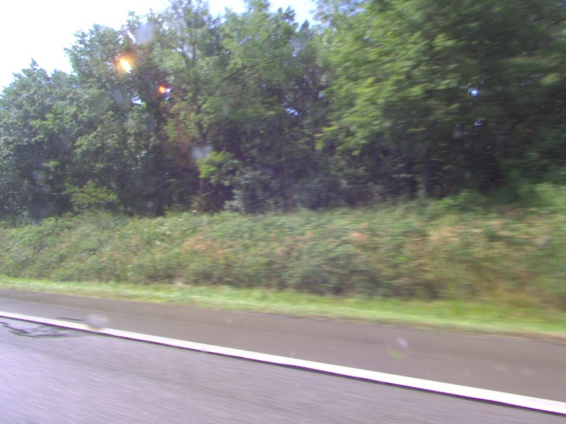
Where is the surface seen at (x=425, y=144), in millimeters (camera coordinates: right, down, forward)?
(5204, -2363, 15612)

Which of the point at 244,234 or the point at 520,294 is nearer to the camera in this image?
the point at 520,294

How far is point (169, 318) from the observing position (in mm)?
8948

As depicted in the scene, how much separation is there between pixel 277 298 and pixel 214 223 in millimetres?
6814

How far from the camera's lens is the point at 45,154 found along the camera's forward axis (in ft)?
98.3

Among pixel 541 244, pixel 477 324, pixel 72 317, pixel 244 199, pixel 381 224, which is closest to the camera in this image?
pixel 477 324

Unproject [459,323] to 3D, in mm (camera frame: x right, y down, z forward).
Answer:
(3297, 1989, 7776)

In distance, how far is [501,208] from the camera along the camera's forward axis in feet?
44.1

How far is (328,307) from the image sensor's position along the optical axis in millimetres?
9727

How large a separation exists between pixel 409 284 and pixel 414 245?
142 centimetres

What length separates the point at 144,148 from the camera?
82.1ft

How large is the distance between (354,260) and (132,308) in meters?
5.84

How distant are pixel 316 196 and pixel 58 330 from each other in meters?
12.1

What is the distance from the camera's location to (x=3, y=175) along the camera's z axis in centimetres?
3087

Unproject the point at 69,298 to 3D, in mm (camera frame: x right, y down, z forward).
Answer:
(-5976, 2343, 12339)

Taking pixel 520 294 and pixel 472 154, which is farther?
pixel 472 154

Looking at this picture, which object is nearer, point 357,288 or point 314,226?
point 357,288

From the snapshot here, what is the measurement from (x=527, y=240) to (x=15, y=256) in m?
23.4

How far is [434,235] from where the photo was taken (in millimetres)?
11605

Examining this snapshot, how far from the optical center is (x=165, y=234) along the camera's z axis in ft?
63.3

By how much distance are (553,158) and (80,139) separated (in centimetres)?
2765

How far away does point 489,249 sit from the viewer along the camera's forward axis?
10606 millimetres

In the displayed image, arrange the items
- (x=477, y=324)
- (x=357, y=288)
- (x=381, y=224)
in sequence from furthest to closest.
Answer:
(x=381, y=224) → (x=357, y=288) → (x=477, y=324)
